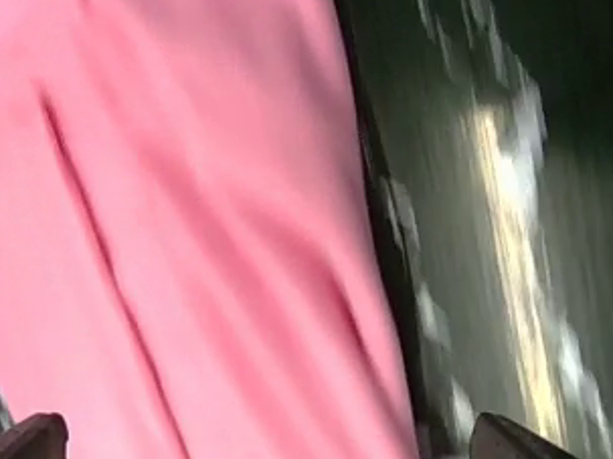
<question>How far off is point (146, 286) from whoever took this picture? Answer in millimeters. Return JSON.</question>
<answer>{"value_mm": 298}</answer>
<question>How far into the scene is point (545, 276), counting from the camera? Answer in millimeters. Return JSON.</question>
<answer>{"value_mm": 214}</answer>
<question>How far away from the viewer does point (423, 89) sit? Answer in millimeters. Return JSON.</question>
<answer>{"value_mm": 217}</answer>
